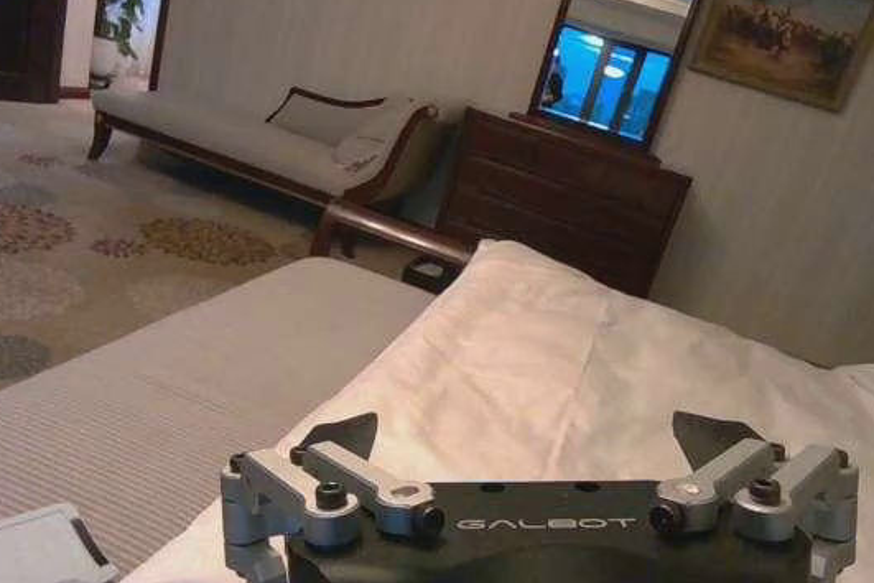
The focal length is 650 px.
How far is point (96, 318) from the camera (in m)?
2.020
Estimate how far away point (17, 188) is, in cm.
279.3
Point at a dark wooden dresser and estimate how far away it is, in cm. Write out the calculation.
Pixel: (590, 203)
Edge pixels: (456, 164), (668, 234)
Size in pixels = sqrt((668 - 456)^2 + (234 - 164)^2) = 223 px
Real size: about 110.6 cm
Distance = focal length * real size / size in pixels = 650 * 110.6 / 223 = 322.4 cm
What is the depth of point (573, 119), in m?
3.566
